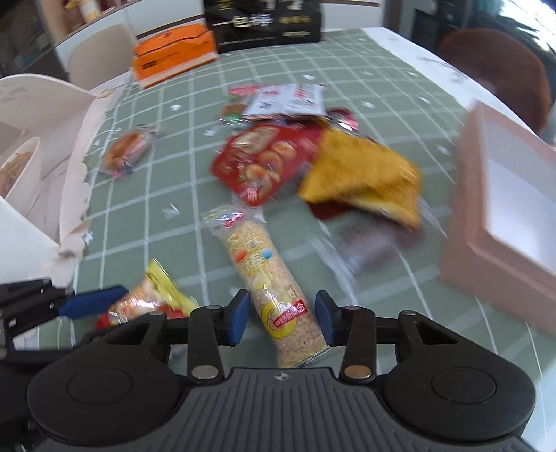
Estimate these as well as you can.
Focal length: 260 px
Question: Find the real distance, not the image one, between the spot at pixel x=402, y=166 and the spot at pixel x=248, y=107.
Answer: 17 cm.

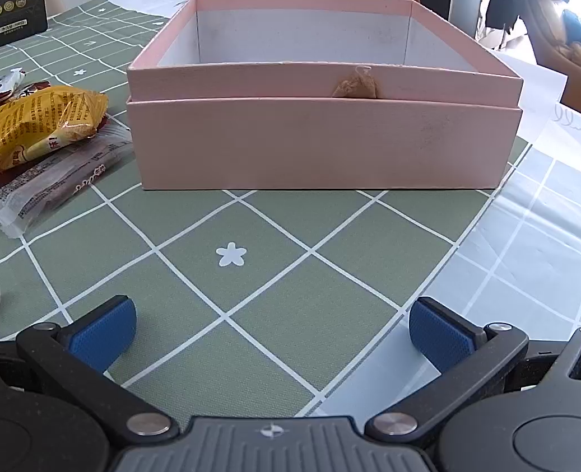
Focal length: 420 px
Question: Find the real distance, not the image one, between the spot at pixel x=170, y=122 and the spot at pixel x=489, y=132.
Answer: 16 cm.

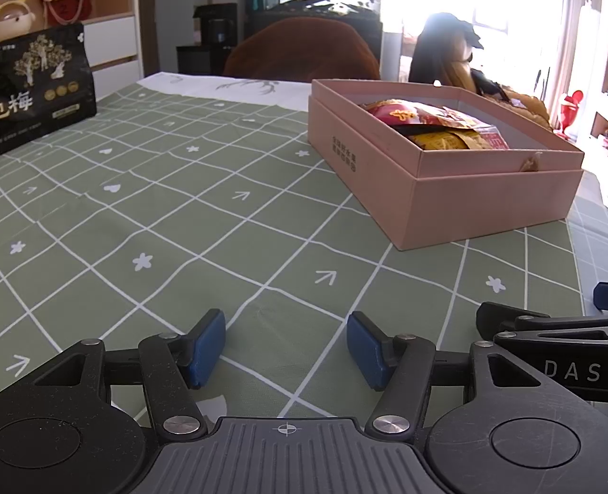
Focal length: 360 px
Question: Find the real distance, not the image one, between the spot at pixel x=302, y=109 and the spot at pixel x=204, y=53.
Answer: 189 cm.

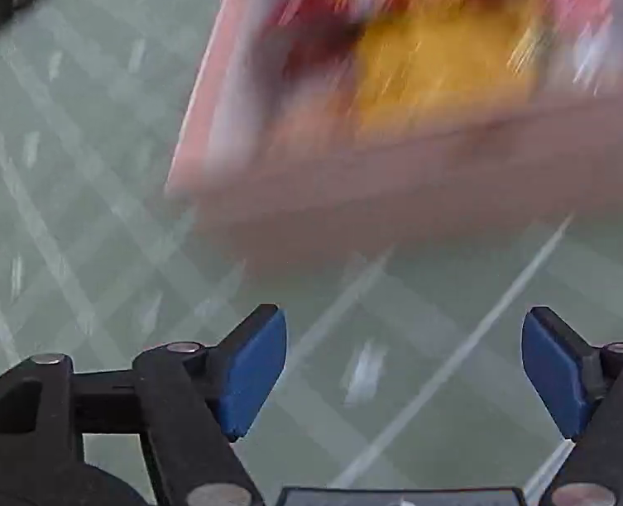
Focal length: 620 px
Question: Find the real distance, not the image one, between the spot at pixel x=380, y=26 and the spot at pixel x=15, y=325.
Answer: 23 cm.

